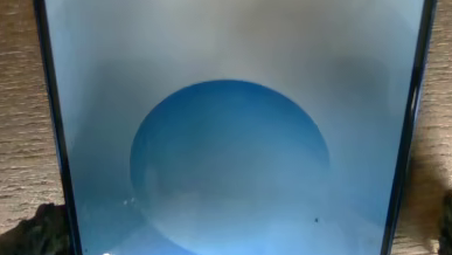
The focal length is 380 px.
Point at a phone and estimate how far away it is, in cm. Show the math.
Position in the image: (234, 38)
Opposite edges: (53, 113), (416, 113)
Size in pixels = 416 - 53 = 363 px
Physical size ~ 7.7 cm
Distance from the camera = focal length * physical size / size in pixels = 380 * 7.7 / 363 = 8.1 cm
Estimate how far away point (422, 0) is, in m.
0.072
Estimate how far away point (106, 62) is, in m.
0.075
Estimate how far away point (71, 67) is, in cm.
7.6
